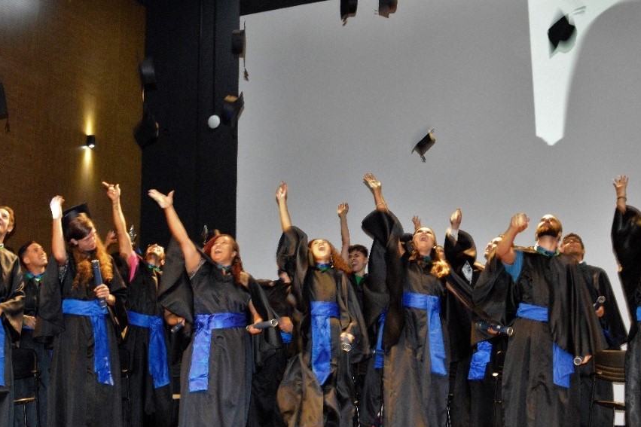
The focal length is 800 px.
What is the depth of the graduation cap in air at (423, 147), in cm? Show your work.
Edges: (433, 130), (418, 155)
Real size ≈ 28.9 cm
Size in pixels = sqrt((433 - 418)^2 + (155 - 130)^2) = 29 px
Depth = focal length * real size / size in pixels = 800 * 28.9 / 29 = 797.2 cm
